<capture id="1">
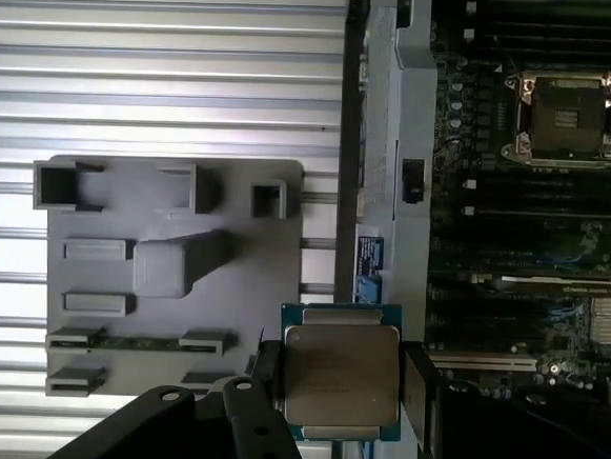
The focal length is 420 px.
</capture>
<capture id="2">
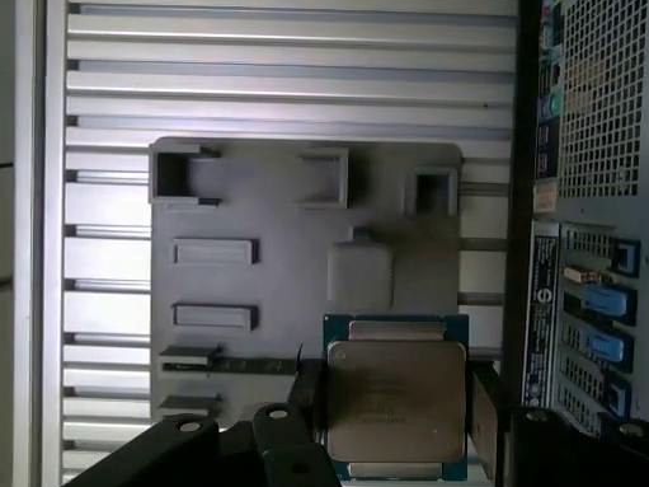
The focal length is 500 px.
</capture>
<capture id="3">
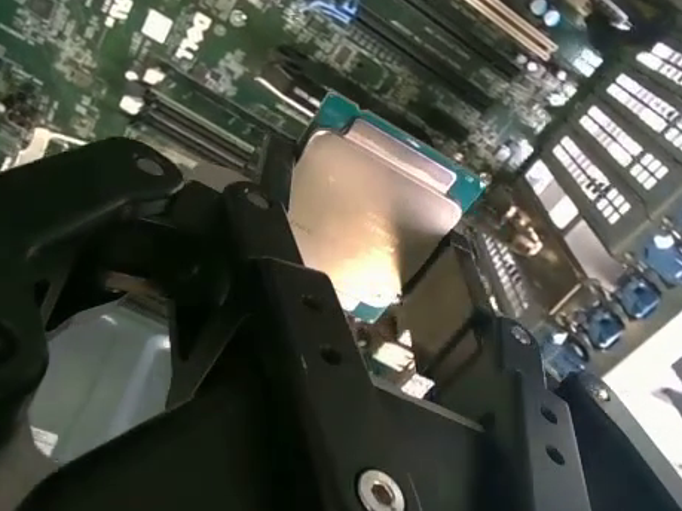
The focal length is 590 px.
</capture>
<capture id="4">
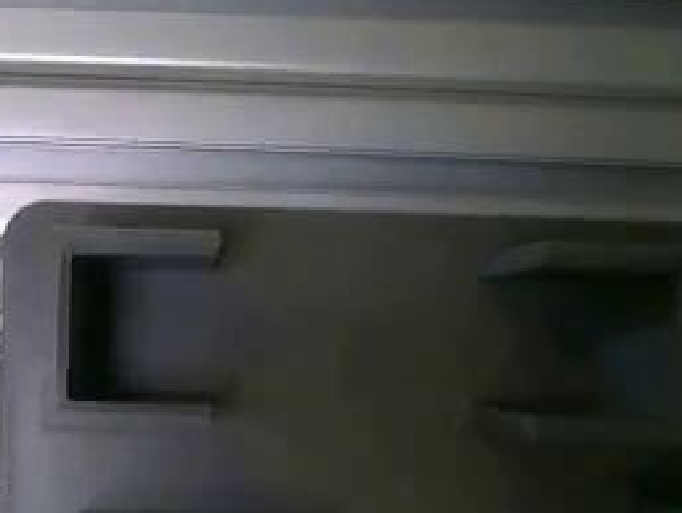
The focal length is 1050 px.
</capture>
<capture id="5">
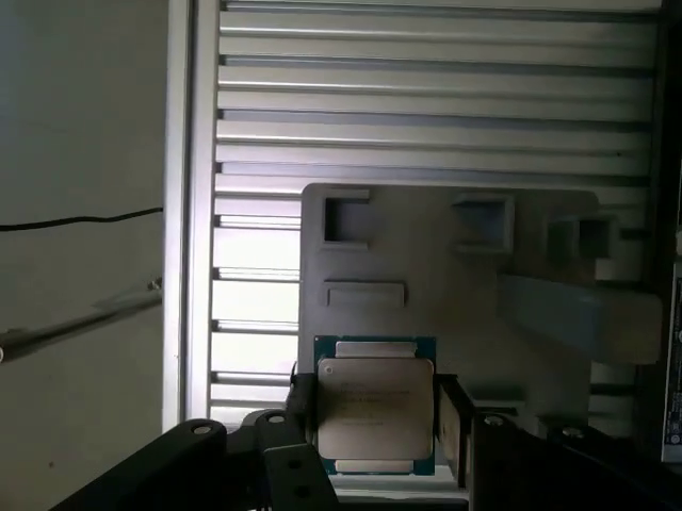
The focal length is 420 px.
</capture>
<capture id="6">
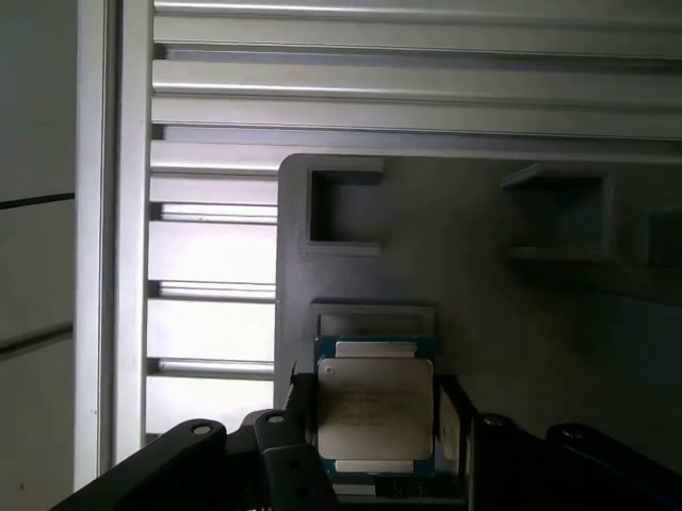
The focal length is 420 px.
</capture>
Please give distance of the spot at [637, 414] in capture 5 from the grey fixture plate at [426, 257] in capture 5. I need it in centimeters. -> 20.0
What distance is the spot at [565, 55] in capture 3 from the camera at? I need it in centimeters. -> 30.2
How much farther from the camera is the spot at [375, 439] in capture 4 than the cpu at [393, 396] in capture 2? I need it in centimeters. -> 8.2
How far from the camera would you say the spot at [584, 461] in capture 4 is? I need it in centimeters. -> 24.6
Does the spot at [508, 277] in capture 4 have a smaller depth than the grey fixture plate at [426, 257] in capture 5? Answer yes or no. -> Yes
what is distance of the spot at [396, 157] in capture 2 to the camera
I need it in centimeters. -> 34.8
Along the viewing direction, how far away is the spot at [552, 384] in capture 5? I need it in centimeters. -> 31.3
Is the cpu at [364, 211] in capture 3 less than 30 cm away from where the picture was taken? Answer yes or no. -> Yes
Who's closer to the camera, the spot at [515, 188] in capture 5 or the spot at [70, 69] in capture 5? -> spot at [515, 188] in capture 5
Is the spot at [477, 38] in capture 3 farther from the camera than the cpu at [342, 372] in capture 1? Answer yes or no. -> Yes
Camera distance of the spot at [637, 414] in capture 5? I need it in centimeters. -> 31.4
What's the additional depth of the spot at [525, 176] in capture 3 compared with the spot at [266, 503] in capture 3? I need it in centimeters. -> 27.1
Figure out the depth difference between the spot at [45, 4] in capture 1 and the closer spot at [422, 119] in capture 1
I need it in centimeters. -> 17.4
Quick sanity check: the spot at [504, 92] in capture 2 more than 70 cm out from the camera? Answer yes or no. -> No
